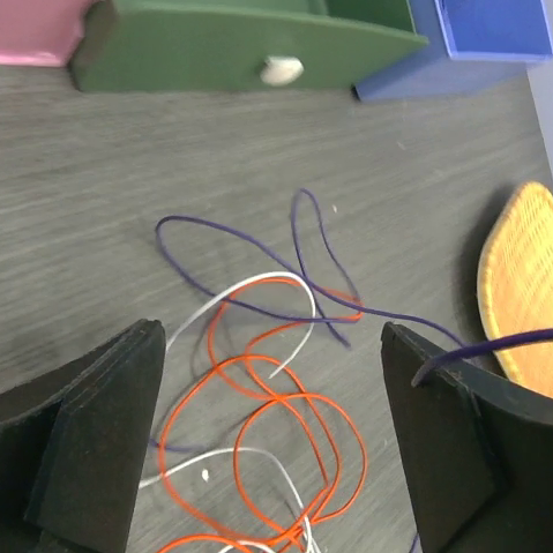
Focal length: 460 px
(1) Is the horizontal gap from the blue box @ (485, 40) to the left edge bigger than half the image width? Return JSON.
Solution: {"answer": "yes"}
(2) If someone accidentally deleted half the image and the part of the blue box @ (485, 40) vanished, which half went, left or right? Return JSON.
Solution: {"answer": "right"}
